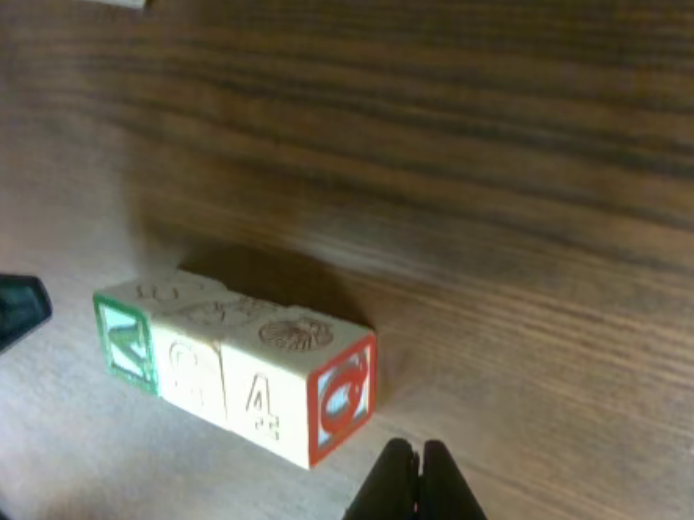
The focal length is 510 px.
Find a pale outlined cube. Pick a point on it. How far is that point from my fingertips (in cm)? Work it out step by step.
Where the fingertips would meet: at (412, 465), depth ≈ 9.5 cm
Pale outlined cube: at (301, 353), depth ≈ 13.1 cm
Forward = object depth − fingertip depth = 13.1 − 9.5 = 3.6 cm
Right of the fingertips ≈ -2.9 cm
Down from the fingertips ≈ -1.6 cm
Distance = √(forward² + right² + down²) = √(3.6² + (-2.9)² + (-1.6)²) = 4.9 cm
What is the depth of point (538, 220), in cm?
11.5
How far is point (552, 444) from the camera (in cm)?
12.8
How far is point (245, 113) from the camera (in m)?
0.15
